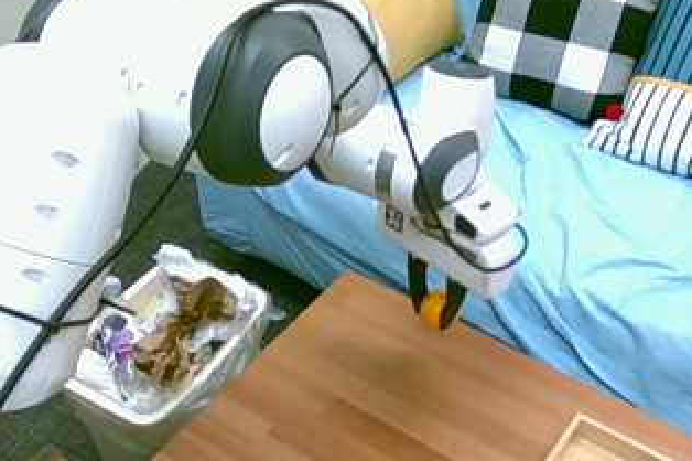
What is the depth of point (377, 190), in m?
0.90
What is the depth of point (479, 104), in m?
0.91
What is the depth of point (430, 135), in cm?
86.7
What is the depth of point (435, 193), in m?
0.87
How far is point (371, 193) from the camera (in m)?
0.91
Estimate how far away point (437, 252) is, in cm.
106.0
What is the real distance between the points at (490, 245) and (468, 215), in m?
0.04
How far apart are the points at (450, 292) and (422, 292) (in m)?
0.06
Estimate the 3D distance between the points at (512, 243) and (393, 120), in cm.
21.0
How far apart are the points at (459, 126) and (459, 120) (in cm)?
0.7
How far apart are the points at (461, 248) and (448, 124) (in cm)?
18.6
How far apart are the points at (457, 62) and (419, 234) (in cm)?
22.7
